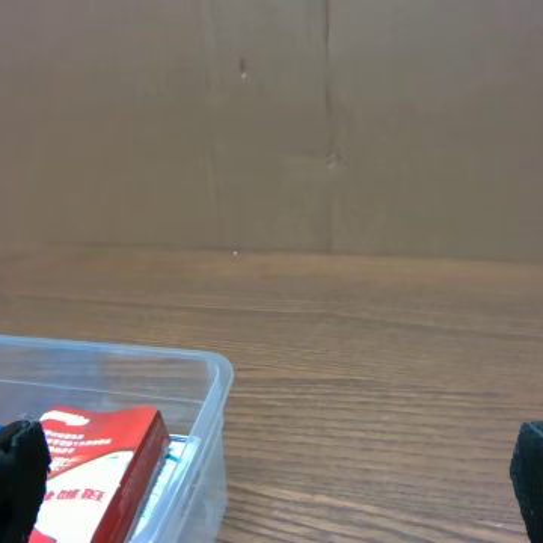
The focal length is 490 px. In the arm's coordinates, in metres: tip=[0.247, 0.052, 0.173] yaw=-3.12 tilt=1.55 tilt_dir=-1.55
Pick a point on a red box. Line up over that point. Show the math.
Red box: at (104, 451)
Going straight down, the gripper lands: below the image
Error right in the image ≈ -0.094 m
Error up in the image ≈ 0.112 m
Image right, in the arm's axes = (cos(yaw), sin(yaw)) = (cos(-3.12), sin(-3.12)) = (-1.000, -0.022)
Image up, in the arm's axes = (-sin(yaw), cos(yaw)) = (0.022, -1.000)
Move = error right × image right + error up × image up = -0.094 × (-1.000, -0.022) + 0.112 × (0.022, -1.000) = (0.096, -0.110) m
New position = tip + move = (0.247, 0.052) + (0.096, -0.110) = (0.343, -0.058) m
Distance to move = √(0.096² + (-0.110)²) = 0.146 m
Lined up before moving (within 0.02 m)? 0.146 ≥ 0.02, so no
